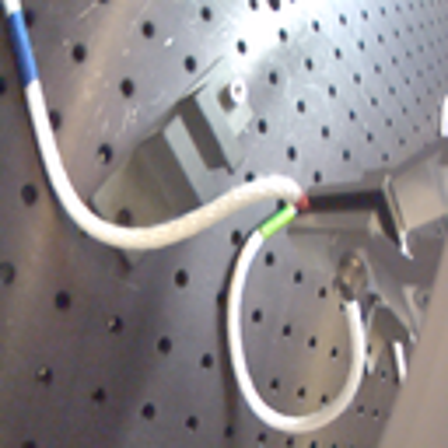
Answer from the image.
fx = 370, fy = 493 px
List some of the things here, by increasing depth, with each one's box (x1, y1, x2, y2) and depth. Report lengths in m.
1. white cable: [24, 80, 304, 248]; 0.128 m
2. gray metal bracket: [91, 60, 252, 228]; 0.145 m

